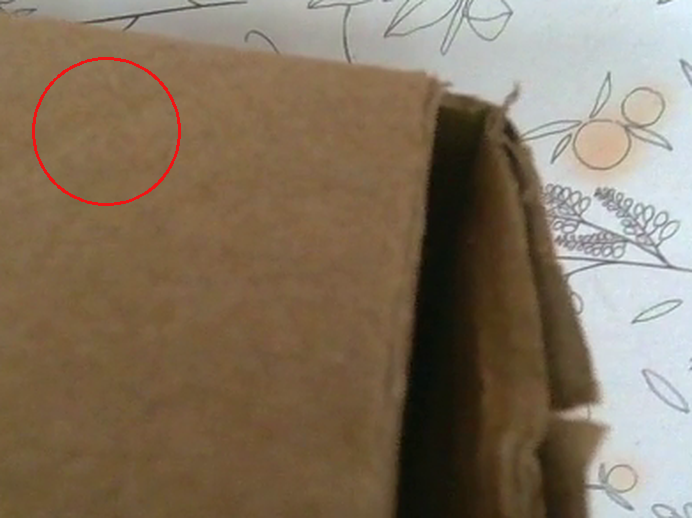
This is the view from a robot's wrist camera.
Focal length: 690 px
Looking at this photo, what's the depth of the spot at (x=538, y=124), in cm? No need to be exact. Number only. 15
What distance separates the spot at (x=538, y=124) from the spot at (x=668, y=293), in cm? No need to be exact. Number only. 5
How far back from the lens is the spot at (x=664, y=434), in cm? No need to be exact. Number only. 15
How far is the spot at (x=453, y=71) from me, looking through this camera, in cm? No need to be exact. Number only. 15
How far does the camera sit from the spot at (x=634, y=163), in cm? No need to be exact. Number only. 15
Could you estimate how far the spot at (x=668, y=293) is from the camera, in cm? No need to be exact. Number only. 15
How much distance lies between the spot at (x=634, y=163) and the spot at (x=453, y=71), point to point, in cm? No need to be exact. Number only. 4
